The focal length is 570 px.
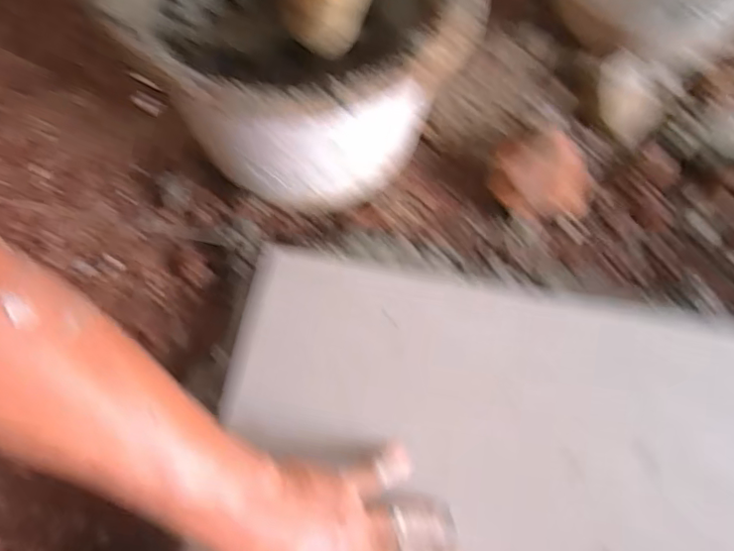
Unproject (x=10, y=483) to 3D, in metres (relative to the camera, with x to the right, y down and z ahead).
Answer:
(-0.281, 0.164, 0.450)

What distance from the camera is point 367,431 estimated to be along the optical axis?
16.54 inches

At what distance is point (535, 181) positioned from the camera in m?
0.526

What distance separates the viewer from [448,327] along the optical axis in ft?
1.472

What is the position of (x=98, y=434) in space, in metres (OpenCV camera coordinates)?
(-0.117, 0.069, 0.249)

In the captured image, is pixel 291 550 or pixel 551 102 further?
pixel 551 102

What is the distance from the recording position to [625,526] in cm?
39.6

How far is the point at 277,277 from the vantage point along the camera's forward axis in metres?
0.471

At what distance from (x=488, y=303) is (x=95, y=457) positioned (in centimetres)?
30.2

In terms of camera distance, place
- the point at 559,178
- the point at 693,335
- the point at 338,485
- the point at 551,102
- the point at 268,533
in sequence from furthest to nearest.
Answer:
the point at 551,102
the point at 559,178
the point at 693,335
the point at 338,485
the point at 268,533

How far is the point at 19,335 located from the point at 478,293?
1.080ft

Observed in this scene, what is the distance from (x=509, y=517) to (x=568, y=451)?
6.4 cm

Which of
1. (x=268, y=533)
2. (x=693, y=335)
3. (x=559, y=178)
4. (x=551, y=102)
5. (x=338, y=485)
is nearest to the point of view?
(x=268, y=533)

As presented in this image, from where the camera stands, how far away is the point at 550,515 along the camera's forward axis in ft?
1.303

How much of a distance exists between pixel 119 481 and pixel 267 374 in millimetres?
181

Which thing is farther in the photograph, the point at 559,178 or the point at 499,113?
the point at 499,113

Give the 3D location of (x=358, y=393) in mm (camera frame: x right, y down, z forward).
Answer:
(-6, 90, 434)

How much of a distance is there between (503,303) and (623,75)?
264mm

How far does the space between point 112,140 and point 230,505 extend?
43.7 cm

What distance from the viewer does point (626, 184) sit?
549 millimetres

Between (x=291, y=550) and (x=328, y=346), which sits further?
(x=328, y=346)

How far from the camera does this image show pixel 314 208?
1.692 feet

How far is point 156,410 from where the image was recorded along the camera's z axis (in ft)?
0.896
